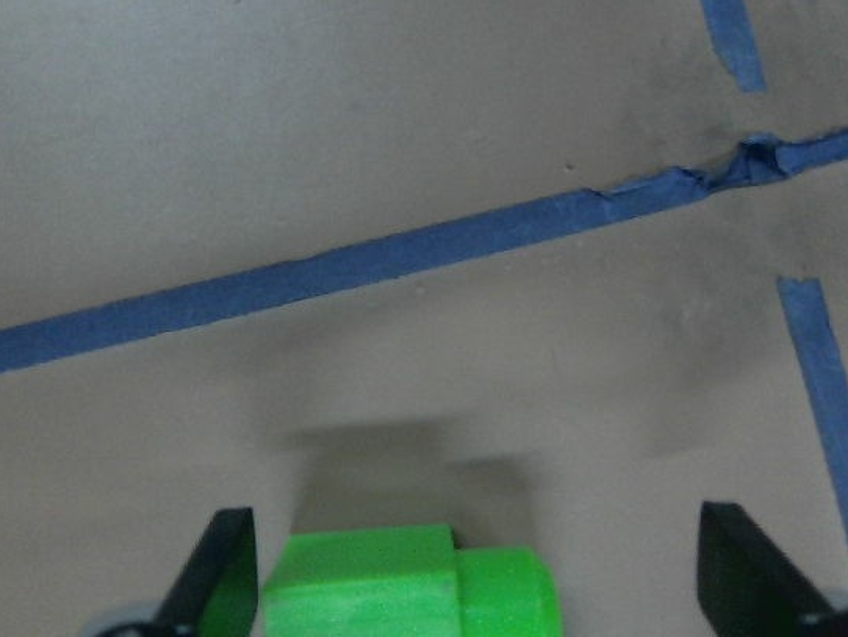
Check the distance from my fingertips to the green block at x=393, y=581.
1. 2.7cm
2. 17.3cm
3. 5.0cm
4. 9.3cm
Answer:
1.
